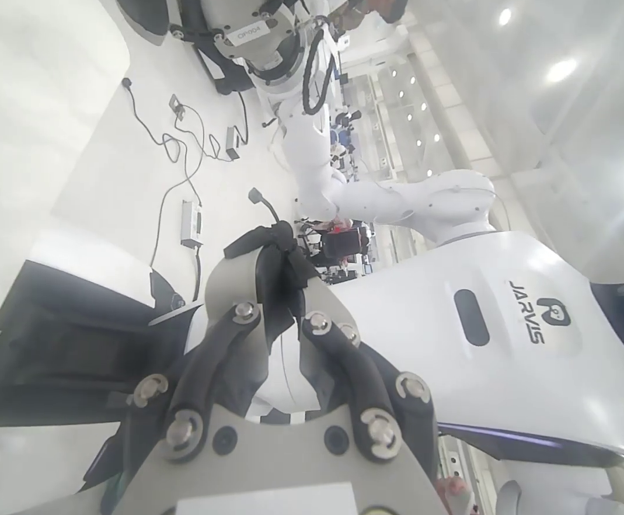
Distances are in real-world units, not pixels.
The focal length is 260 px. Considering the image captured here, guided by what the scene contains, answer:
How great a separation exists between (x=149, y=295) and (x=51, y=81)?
0.621m

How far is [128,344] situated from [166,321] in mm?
124

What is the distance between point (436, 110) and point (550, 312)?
6.441 m

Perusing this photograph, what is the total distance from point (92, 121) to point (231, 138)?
2125 mm

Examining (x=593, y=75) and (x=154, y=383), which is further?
(x=593, y=75)

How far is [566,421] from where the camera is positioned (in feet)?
0.974

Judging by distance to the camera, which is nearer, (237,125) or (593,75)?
(237,125)

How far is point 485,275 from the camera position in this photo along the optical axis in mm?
354

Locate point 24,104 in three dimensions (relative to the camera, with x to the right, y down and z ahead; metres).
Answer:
(-0.340, -0.181, 0.272)

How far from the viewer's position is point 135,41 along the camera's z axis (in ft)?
4.292

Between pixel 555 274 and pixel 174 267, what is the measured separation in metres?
1.494

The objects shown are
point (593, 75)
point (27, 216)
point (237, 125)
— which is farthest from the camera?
point (593, 75)

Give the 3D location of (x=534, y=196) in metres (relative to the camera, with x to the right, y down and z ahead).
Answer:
(3.603, -1.011, 4.657)

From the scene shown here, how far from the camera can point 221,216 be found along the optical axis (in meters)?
1.970

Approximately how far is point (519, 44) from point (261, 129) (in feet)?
13.940

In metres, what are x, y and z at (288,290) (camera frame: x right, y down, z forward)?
(-0.012, 0.015, 0.120)

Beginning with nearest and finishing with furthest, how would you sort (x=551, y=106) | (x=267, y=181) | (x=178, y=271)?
1. (x=178, y=271)
2. (x=267, y=181)
3. (x=551, y=106)

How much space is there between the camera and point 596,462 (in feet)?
1.028

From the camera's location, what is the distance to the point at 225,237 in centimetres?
198.0

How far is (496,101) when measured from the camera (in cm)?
486.0

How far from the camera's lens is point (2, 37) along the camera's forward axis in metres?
0.257

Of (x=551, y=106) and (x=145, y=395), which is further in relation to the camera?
(x=551, y=106)

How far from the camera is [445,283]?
0.377m
